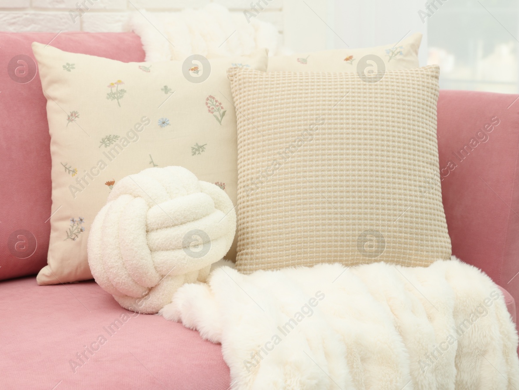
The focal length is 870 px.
**Estimate how far from the lens the beige waffle knit pillow seen at (338, 169) is. (in centimeters) Digits only.**
157

**What is the distance between the camera and the floral embroidered pillow seen at (128, 135)? (in centimeters) Digits only.**
161

**Guess how far the point at (3, 139) is from the lens. (in centimeters) Digits only.**
162

**At what distance from the camera does the white knot ball pillow seen at (159, 236) appear? (in centimeters) Digits only.**
144

